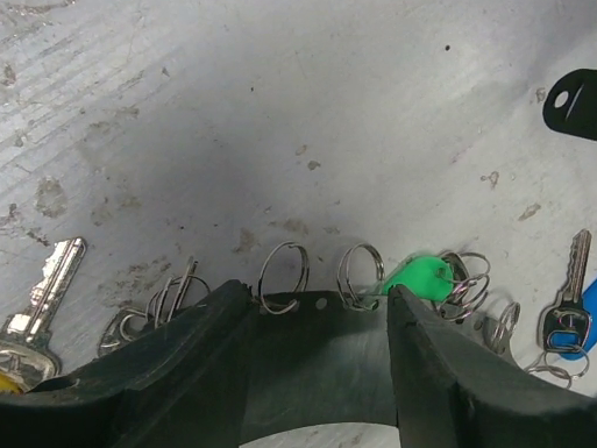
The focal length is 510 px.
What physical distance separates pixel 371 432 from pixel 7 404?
0.544 ft

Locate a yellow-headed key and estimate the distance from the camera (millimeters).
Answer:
[19, 328], 144 millimeters

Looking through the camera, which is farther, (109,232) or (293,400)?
(293,400)

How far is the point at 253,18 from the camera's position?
14.9 centimetres

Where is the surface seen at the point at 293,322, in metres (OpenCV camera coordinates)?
(-0.001, 0.033, 0.169)

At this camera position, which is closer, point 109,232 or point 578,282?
point 109,232

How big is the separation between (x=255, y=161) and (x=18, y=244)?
0.227 ft

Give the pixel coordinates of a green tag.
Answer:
(420, 276)

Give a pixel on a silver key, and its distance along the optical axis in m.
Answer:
(564, 320), 0.204 m

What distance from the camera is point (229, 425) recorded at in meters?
0.12

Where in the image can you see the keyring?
(305,267)

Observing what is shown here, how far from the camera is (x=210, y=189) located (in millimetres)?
154

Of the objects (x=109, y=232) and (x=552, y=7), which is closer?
(x=109, y=232)

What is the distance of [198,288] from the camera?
0.16 m

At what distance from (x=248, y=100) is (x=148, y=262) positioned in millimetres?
56

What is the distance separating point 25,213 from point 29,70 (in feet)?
0.12

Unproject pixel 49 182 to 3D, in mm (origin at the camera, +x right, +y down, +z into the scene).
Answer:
(-67, -11, 140)

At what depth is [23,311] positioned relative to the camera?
14.4 cm

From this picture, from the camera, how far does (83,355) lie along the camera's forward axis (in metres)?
0.15

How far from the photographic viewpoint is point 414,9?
164 mm

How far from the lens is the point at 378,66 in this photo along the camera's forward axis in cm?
16.3
